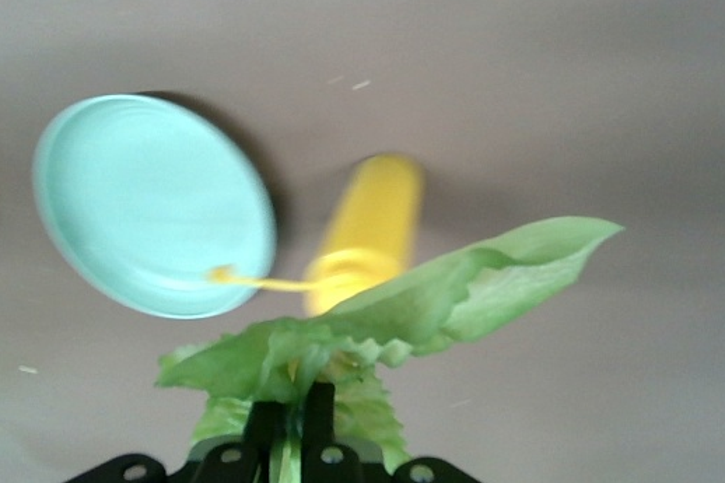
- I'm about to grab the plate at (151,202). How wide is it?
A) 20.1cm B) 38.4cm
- A)
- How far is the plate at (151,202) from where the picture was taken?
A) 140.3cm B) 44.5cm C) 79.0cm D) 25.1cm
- B)
